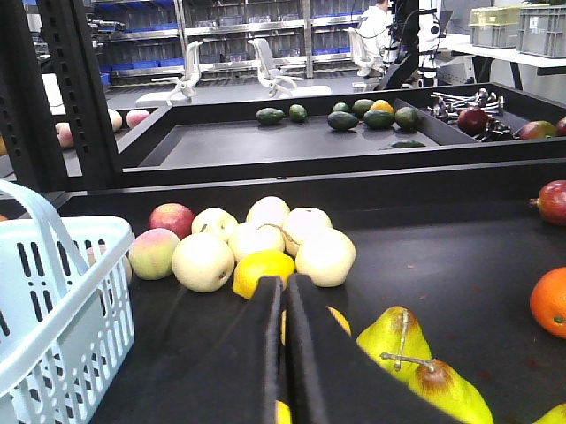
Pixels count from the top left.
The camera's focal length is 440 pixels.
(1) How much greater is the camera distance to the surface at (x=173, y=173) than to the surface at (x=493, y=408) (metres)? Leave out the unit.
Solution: 0.510
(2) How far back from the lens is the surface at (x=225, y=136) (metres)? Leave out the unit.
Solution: 1.412
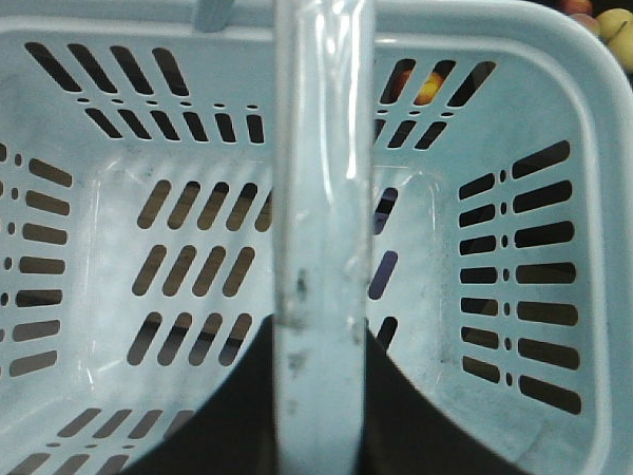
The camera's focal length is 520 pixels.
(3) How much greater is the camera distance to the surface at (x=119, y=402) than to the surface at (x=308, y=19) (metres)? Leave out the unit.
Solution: 0.225
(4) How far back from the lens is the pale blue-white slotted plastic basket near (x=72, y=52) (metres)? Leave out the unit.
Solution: 0.215
